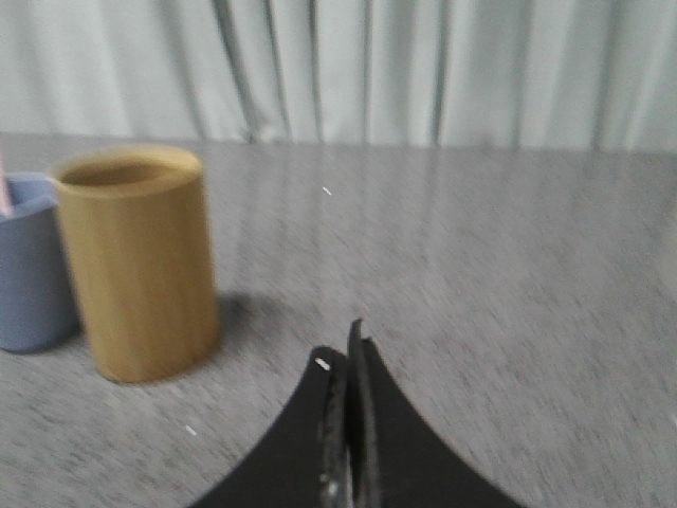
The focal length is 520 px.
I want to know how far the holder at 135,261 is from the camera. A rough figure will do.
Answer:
approximately 28 centimeters
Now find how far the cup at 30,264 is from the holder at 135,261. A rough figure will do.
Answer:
approximately 9 centimeters
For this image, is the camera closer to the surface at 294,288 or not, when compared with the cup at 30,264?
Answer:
no
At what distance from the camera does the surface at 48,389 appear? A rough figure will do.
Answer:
approximately 32 centimeters
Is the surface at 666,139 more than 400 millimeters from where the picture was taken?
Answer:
yes
